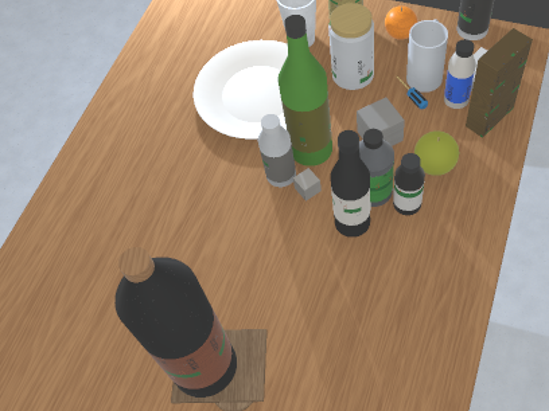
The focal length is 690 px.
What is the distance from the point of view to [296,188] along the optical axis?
3.883 ft

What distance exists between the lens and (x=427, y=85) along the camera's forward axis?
1.253m

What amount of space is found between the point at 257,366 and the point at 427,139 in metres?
0.481

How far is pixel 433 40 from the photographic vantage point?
1.241m

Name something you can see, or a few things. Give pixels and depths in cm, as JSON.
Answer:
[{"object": "plate", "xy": [241, 87], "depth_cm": 132.1}, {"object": "box", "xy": [497, 82], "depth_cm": 108.3}, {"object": "bottle", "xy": [460, 75], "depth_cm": 116.7}]

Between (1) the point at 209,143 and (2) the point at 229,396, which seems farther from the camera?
(1) the point at 209,143

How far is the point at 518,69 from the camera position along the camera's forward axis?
3.669 ft

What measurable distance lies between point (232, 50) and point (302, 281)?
0.508 meters

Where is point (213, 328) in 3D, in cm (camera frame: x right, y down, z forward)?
(-6.9, 14.0, 78.4)

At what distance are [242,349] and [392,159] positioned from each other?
0.380 metres

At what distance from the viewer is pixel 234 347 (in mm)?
930

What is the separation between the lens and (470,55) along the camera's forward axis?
113.9cm

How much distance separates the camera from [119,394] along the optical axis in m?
1.041

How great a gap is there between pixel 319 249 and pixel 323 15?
53.4cm

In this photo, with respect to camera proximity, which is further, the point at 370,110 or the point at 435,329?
the point at 370,110

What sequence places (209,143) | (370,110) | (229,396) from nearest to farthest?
(229,396) < (370,110) < (209,143)

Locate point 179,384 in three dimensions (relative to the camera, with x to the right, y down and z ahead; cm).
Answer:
(-11.8, 22.5, 86.4)

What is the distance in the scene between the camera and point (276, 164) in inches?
44.89
